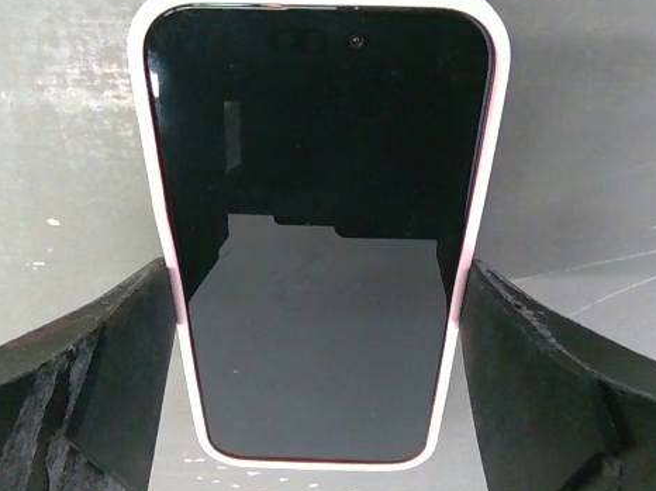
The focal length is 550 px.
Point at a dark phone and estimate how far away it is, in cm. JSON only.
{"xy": [317, 130], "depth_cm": 11.9}
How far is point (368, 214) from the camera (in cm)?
13.1
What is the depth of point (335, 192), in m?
0.127
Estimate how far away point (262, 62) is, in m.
0.112
